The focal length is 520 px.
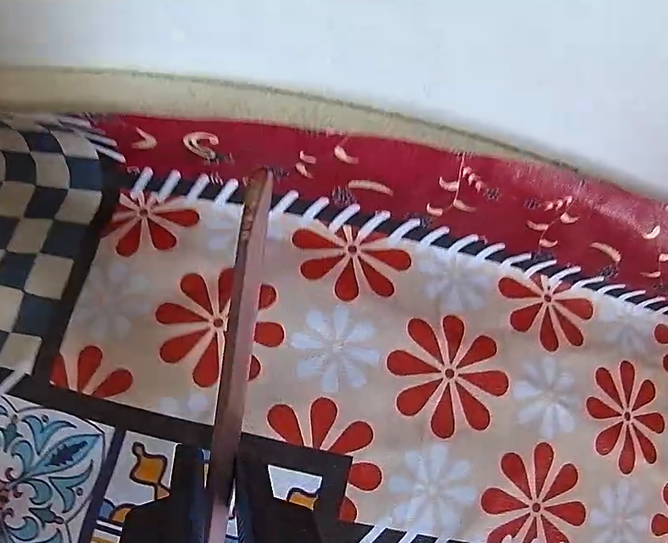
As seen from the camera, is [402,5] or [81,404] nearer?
[402,5]

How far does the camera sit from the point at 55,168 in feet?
0.556

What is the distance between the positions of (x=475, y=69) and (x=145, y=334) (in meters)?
0.123

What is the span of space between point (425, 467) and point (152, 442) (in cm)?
8.0

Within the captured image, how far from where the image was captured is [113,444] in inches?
5.27

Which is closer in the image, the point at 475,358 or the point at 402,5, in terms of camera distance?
the point at 402,5

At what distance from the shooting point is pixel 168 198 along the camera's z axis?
17.4cm

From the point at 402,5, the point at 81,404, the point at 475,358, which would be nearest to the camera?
the point at 402,5

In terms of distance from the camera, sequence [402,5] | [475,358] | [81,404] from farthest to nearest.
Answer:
[475,358] → [81,404] → [402,5]

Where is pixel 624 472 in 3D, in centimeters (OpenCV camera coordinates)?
(10.4, 6.2, 15.1)

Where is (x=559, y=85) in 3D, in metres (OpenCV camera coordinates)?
(0.063, -0.050, 0.126)

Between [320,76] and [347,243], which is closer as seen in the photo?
[320,76]

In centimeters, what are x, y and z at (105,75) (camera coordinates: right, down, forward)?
(-6.7, -6.3, 14.4)

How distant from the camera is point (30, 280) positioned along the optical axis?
0.501ft

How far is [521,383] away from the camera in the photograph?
160 millimetres

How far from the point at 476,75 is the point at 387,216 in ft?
0.185

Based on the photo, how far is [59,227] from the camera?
0.539 feet

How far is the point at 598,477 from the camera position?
14.9cm

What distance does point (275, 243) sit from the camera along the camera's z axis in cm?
17.1

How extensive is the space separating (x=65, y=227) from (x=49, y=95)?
4.8 centimetres

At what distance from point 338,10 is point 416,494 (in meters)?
0.131

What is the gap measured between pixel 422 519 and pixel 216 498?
62mm

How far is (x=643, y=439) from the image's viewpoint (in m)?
0.157
